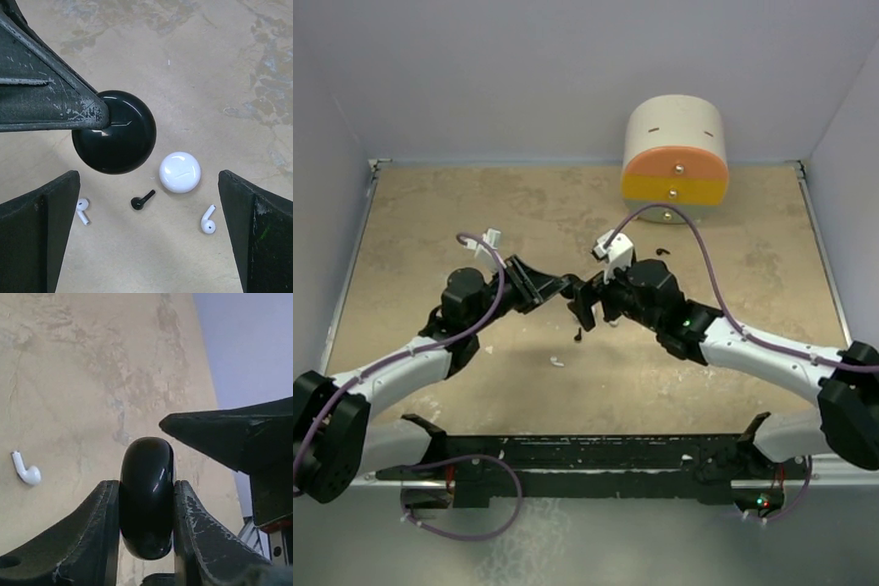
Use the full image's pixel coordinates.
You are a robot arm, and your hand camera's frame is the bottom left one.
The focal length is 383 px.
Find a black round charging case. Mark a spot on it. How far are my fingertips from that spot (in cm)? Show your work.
Where the fingertips would meet: at (145, 489), depth ≈ 14.8 cm
Black round charging case: at (146, 498), depth ≈ 13.5 cm
Ahead = object depth - fingertip depth = 13.5 - 14.8 = -1.3 cm
Right of the fingertips ≈ 0.1 cm
Down from the fingertips ≈ 0.1 cm
Distance = sqrt(ahead^2 + right^2 + down^2) = sqrt((-1.3)^2 + 0.1^2 + 0.1^2) = 1.3 cm
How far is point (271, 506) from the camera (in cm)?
22.9
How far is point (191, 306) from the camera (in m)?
0.725
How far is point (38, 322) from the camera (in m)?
0.357
